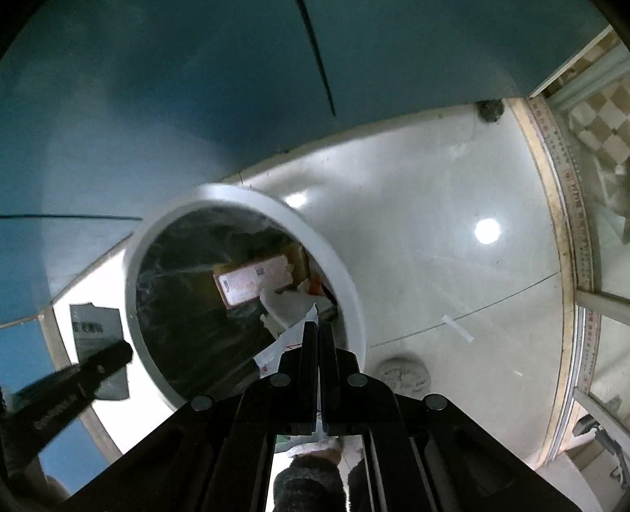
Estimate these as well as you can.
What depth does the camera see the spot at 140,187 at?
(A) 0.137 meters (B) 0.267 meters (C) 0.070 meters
B
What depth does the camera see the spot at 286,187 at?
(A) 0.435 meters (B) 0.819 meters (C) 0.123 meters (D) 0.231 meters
A
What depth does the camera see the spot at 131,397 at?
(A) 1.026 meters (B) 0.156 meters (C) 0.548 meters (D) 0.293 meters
C
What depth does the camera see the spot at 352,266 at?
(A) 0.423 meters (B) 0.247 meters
A
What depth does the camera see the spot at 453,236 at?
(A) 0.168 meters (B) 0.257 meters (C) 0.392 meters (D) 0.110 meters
C
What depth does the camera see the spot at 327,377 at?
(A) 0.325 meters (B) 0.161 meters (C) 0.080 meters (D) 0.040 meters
C
